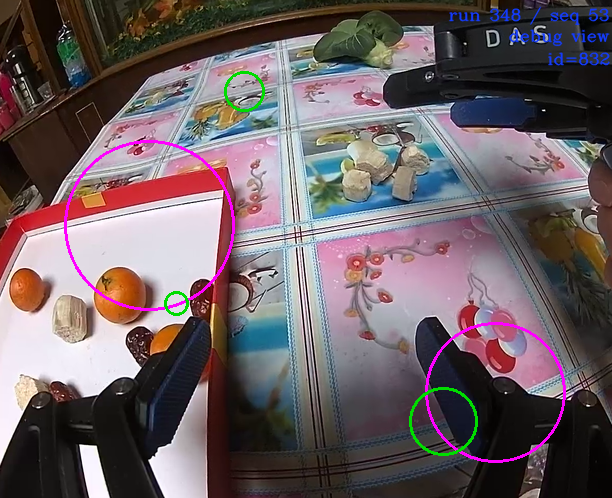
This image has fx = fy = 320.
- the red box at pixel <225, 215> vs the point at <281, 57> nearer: the red box at pixel <225, 215>
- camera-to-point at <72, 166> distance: 113.7 cm
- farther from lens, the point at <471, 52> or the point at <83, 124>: the point at <83, 124>
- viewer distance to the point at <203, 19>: 98.1 cm
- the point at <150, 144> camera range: 34.1 cm
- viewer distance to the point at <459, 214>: 20.1 cm
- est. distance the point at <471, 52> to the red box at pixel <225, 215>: 16.8 cm
